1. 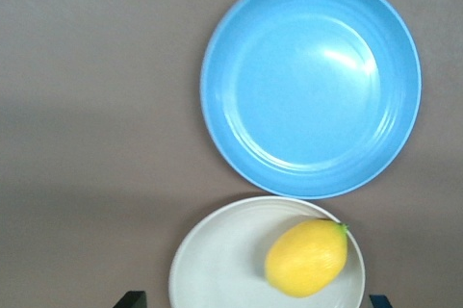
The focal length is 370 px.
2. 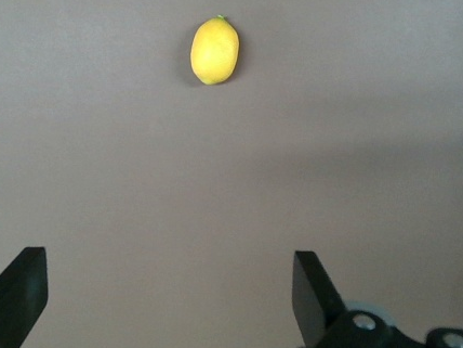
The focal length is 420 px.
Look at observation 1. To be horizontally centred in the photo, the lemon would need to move left.
